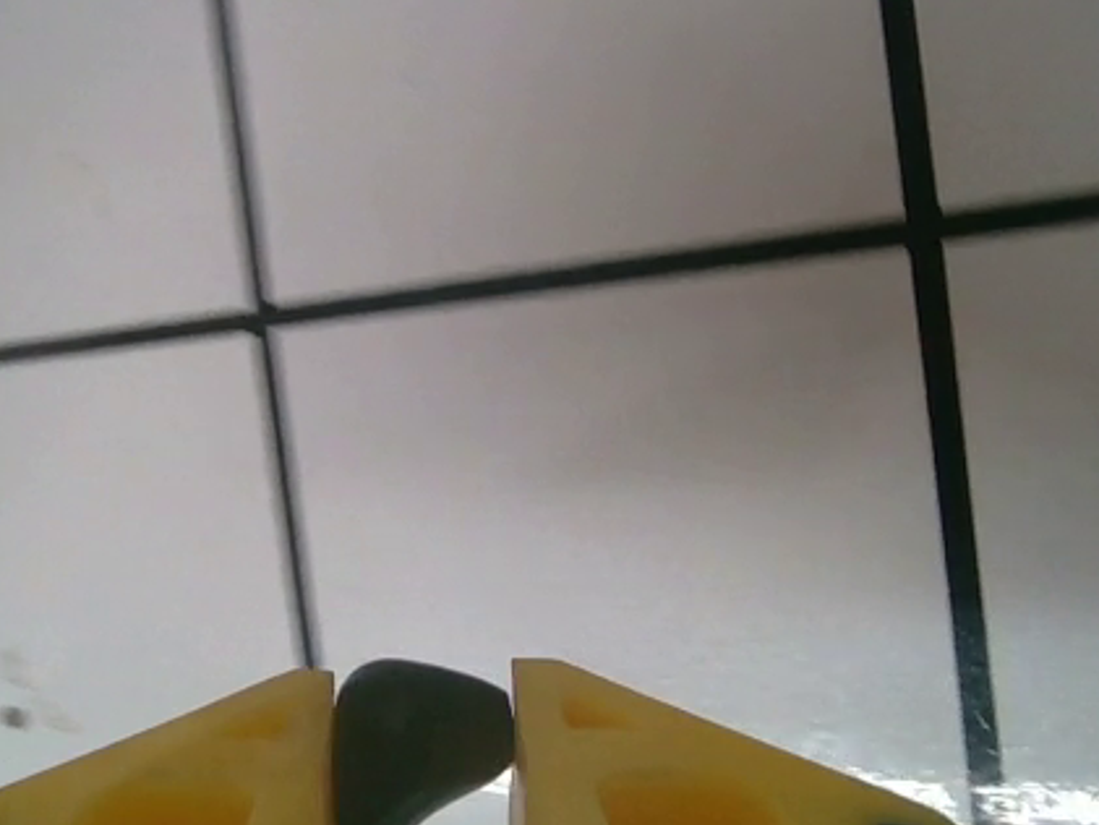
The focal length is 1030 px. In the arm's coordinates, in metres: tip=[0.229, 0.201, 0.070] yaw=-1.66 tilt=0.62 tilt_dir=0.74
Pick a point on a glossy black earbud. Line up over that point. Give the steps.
Glossy black earbud: at (416, 737)
Going straight down, the gripper lands at: (424, 723)
Offset right in the image ~ 0.002 m
Offset up in the image ~ 0.000 m
Image right, in the arm's axes = (cos(yaw), sin(yaw)) = (cos(-1.66), sin(-1.66)) = (-0.089, -0.996)
Image up, in the arm's axes = (-sin(yaw), cos(yaw)) = (0.996, -0.089)
Move = offset right * image right + offset up * image up = 0.002 * (-0.089, -0.996) + 0.000 * (0.996, -0.089) = (0.000, -0.002) m
Goal = tip + move = (0.229, 0.201) + (0.000, -0.002) = (0.229, 0.199) m
Length of the move = sqrt(0.000**2 + (-0.002)**2) = 0.002 m
Already lined up (within 0.02 m)? 0.002 < 0.02, so yes
